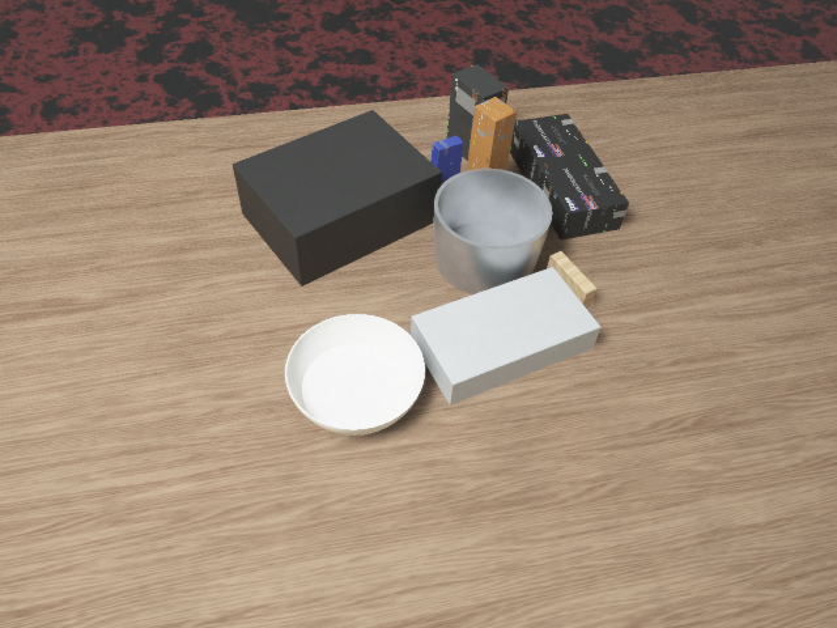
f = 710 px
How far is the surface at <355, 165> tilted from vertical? Around 90°
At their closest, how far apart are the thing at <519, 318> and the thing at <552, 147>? Around 7.5 cm
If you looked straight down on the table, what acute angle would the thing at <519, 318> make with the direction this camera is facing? Around 61°
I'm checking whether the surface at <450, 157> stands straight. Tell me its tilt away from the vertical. Around 0°
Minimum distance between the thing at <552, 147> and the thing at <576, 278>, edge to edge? Around 4.4 cm
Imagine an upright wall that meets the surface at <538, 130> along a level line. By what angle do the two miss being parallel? Around 90°
